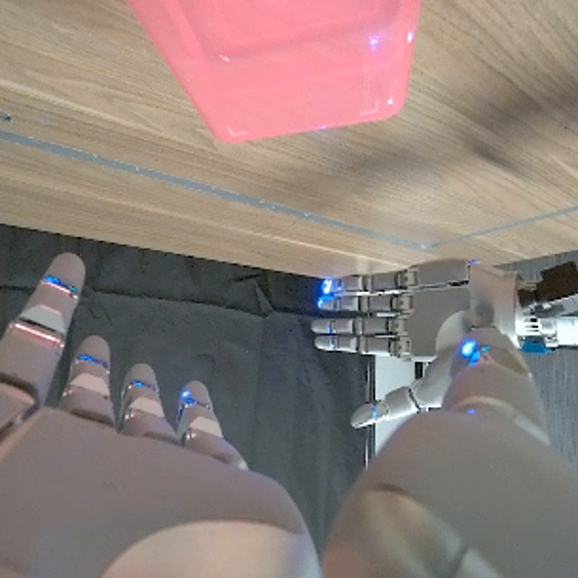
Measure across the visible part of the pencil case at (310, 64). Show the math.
True size: about 12.3 cm
Endpoints: (167, 64), (410, 64)
Apparent size = 410 - 167 = 243 px
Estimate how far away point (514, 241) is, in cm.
64.9
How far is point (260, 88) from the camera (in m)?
0.265
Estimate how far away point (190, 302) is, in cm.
83.6
